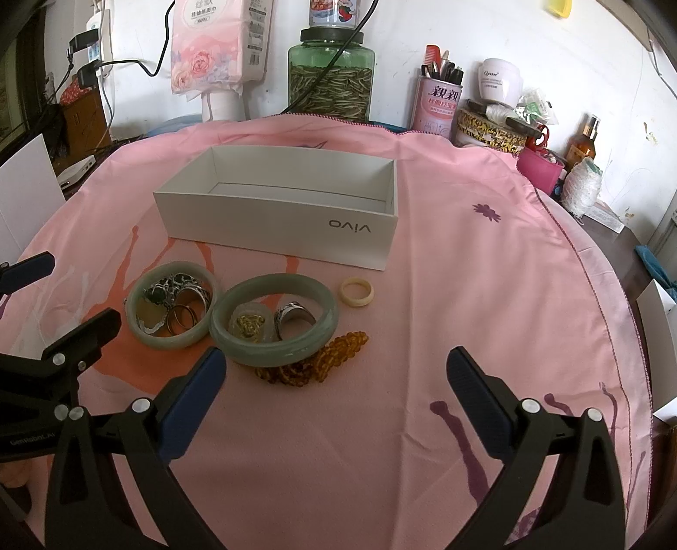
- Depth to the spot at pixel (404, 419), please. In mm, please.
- about 119 mm
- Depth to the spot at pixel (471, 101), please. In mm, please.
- about 293 mm
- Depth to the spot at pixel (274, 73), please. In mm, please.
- about 341 mm
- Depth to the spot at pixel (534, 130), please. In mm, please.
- about 245 mm
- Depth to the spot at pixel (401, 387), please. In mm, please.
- about 131 mm
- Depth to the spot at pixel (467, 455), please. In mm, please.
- about 103 mm
